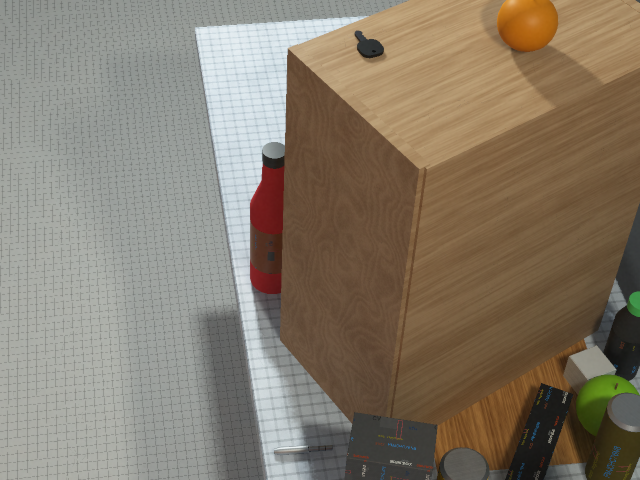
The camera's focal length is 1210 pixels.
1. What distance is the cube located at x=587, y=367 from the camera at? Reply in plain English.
Maybe 1.50 metres.
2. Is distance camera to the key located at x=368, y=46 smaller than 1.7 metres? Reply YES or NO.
YES
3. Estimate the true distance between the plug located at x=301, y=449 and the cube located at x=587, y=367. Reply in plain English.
0.37 metres
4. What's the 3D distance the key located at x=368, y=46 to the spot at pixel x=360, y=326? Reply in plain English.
Estimated: 0.32 metres.
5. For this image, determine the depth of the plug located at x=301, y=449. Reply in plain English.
Roughly 1.44 metres.
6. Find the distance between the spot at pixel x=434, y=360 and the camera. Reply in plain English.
About 1.37 metres from the camera.
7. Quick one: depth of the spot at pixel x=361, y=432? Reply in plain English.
1.28 metres or so.
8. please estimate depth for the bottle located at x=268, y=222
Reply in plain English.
Maybe 1.52 metres.
